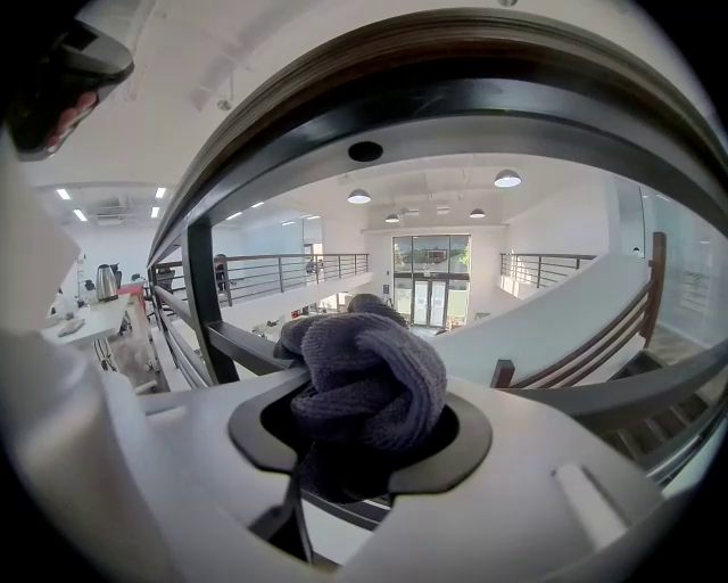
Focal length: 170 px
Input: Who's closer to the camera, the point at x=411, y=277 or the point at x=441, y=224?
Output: point at x=441, y=224
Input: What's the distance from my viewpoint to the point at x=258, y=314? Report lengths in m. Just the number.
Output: 2.43
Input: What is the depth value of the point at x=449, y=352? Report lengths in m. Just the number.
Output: 1.18
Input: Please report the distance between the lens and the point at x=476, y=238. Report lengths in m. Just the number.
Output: 4.85
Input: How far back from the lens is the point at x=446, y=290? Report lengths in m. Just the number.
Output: 5.70
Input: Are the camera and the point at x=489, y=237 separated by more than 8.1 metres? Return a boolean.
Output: False
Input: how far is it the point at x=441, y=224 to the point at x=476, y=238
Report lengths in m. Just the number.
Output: 1.23
